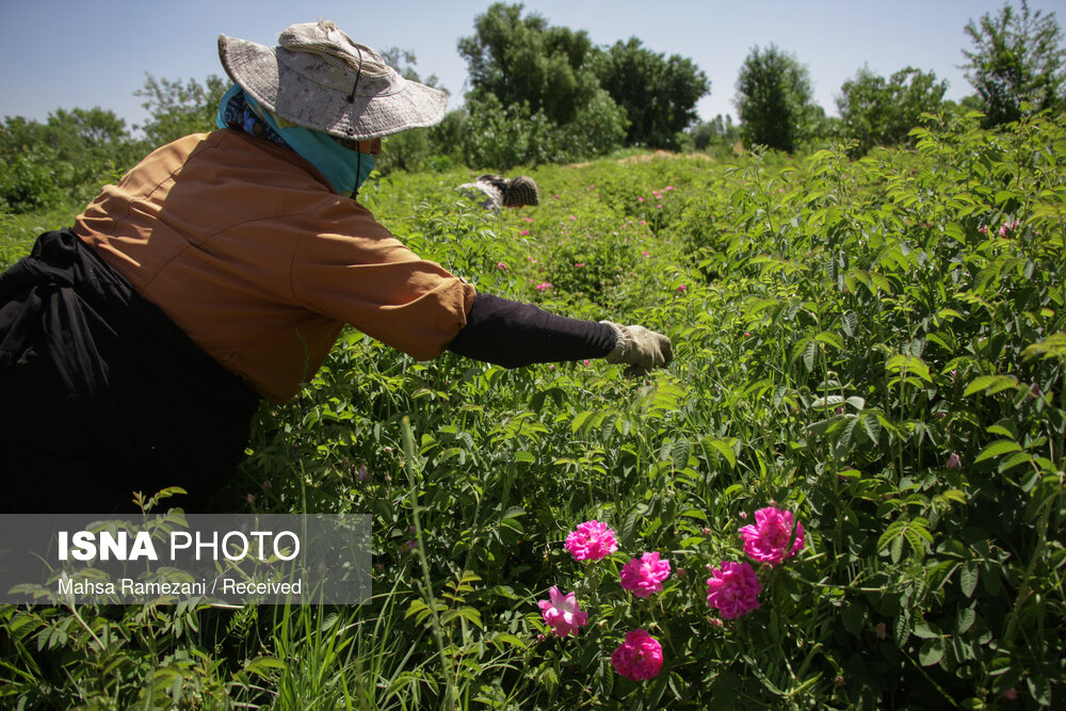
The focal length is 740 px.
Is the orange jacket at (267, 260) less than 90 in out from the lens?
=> yes
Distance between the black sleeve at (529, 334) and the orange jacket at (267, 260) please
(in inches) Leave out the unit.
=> 15.2
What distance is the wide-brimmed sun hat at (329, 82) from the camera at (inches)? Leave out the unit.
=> 44.7
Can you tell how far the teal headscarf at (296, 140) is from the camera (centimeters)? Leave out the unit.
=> 114.6
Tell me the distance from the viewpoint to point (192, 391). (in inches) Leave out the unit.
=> 44.2
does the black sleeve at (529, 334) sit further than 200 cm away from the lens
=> no
